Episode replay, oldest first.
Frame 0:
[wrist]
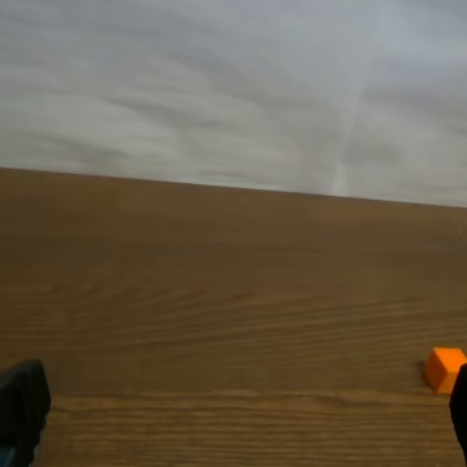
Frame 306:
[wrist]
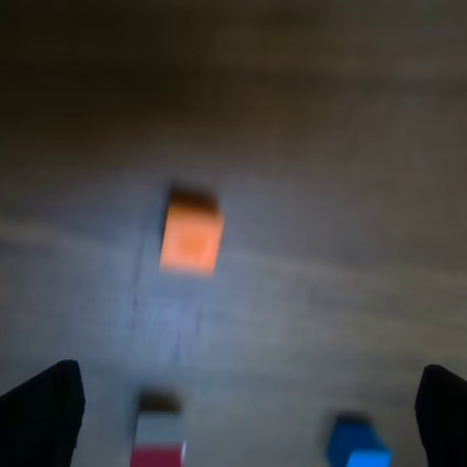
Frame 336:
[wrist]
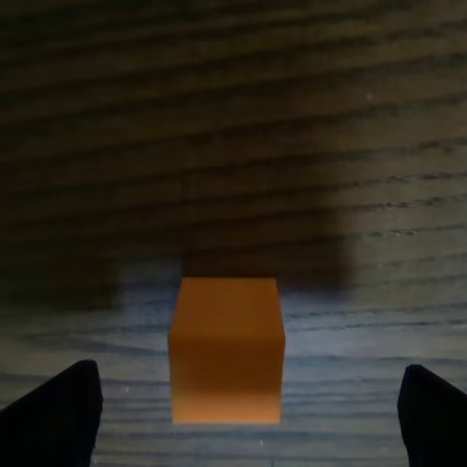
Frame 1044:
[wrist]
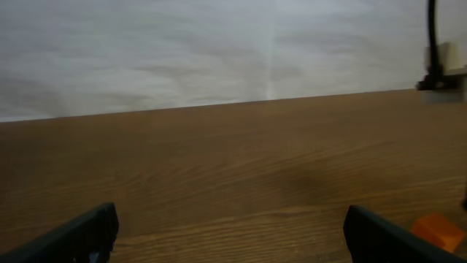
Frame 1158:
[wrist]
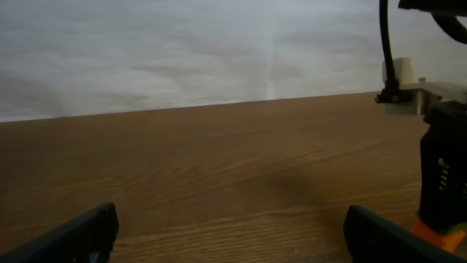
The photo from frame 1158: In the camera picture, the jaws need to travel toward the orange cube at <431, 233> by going down.
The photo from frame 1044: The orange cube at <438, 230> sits 240 millimeters from the gripper's fingertips.
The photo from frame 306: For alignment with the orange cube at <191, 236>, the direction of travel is left.
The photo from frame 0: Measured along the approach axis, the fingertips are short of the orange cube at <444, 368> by 194 millimeters.
